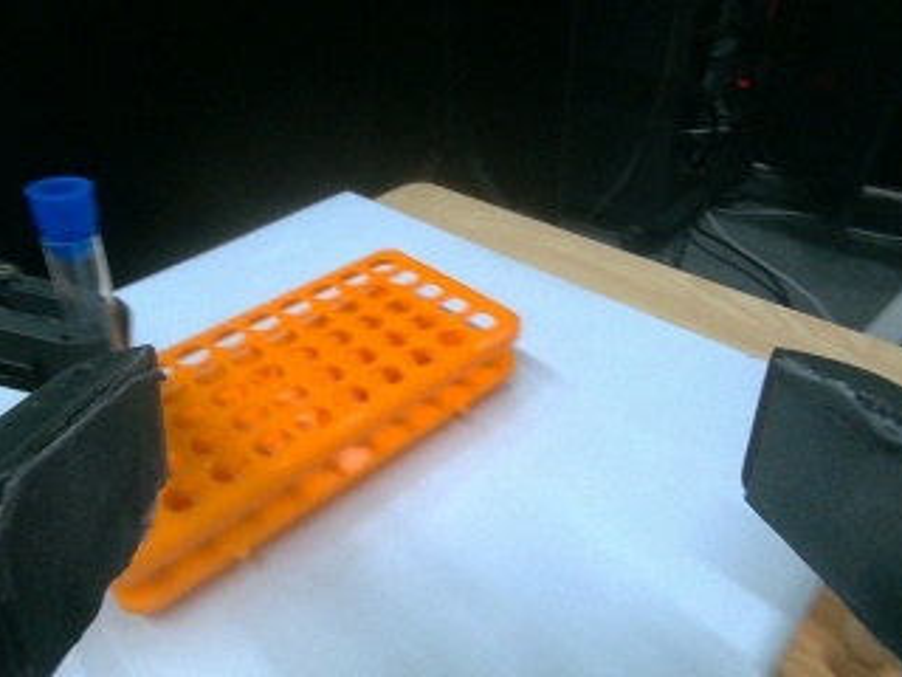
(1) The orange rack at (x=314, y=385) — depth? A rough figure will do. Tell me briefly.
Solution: Looks like 312 mm.
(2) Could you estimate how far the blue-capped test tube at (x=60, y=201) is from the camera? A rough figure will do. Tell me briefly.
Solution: Somewhere near 163 mm.
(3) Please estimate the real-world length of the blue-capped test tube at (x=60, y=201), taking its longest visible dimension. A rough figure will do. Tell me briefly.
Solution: 44 mm.
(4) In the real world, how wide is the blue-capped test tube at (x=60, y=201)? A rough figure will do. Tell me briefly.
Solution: 15 mm or so.
